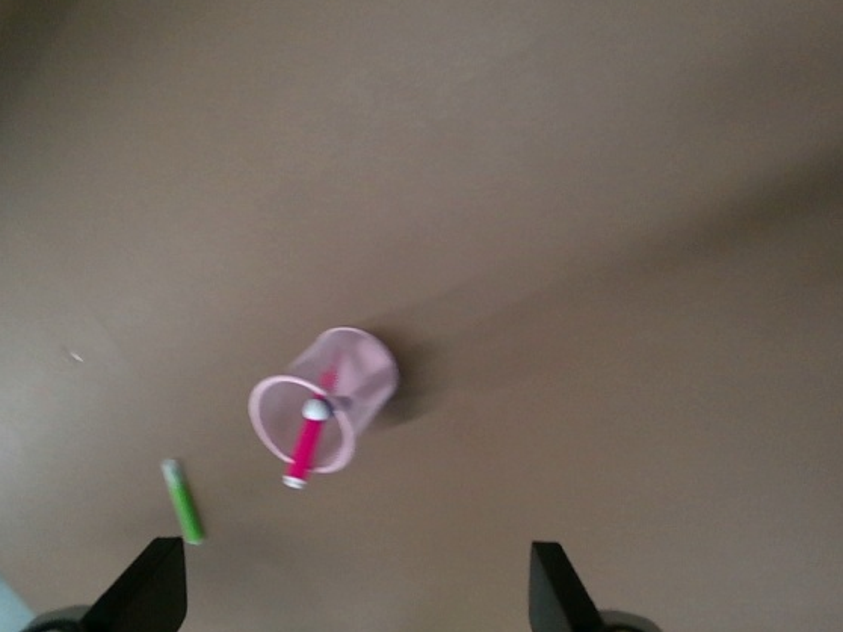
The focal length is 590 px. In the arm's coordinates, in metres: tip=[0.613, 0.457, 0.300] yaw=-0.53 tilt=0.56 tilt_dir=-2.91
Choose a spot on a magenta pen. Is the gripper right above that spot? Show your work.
Magenta pen: pixel (305, 443)
Spot straight below the gripper: (562, 237)
Offset right in the image ≈ -0.164 m
Offset up in the image ≈ -0.161 m
Image right, in the arm's axes = (cos(yaw), sin(yaw)) = (cos(-0.53), sin(-0.53)) = (0.863, -0.506)
Image up, in the arm's axes = (-sin(yaw), cos(yaw)) = (0.506, 0.863)
Move = offset right × image right + offset up × image up = -0.164 × (0.863, -0.506) + (-0.161) × (0.506, 0.863) = (-0.223, -0.056) m
Goal = tip + move = (0.613, 0.457) + (-0.223, -0.056) = (0.390, 0.401) m
Distance to move = √((-0.223)² + (-0.056)²) = 0.230 m
Lined up (within 0.02 m)? 0.230 ≥ 0.02, so no
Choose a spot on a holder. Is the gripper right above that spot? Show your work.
Holder: pixel (325, 398)
Spot straight below the gripper: (562, 237)
Offset right in the image ≈ -0.149 m
Offset up in the image ≈ -0.120 m
Image right, in the arm's axes = (cos(yaw), sin(yaw)) = (cos(-0.53), sin(-0.53)) = (0.863, -0.506)
Image up, in the arm's axes = (-sin(yaw), cos(yaw)) = (0.506, 0.863)
Move = offset right × image right + offset up × image up = -0.149 × (0.863, -0.506) + (-0.120) × (0.506, 0.863) = (-0.189, -0.028) m
Goal = tip + move = (0.613, 0.457) + (-0.189, -0.028) = (0.424, 0.429) m
Distance to move = √((-0.189)² + (-0.028)²) = 0.191 m
Lined up (within 0.02 m)? 0.191 ≥ 0.02, so no
